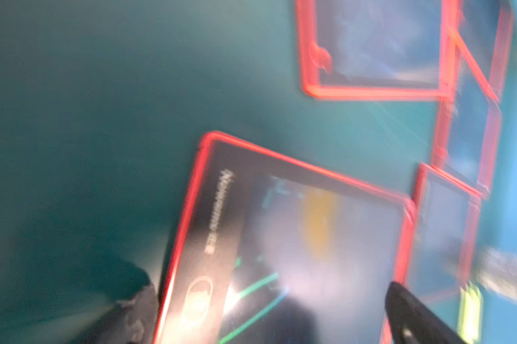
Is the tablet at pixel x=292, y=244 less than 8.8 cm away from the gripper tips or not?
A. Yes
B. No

A

